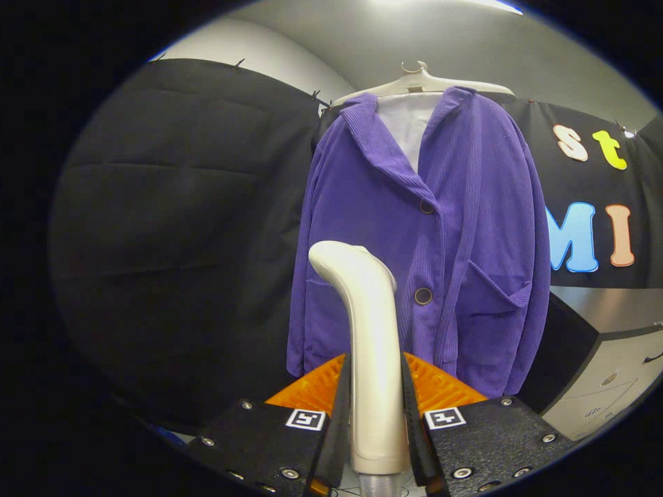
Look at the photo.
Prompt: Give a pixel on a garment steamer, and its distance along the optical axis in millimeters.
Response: [371, 345], 110 millimeters

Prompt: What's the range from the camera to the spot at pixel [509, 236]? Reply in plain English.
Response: Roughly 210 millimeters.

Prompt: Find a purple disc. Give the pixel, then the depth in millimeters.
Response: I can't tell, because I don't see any purple disc.

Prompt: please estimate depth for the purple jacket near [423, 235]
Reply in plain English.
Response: Looks like 254 millimeters.

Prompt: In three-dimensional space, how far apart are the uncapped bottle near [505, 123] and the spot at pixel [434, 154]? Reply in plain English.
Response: I can't answer that: there isn't an uncapped bottle in the photo.

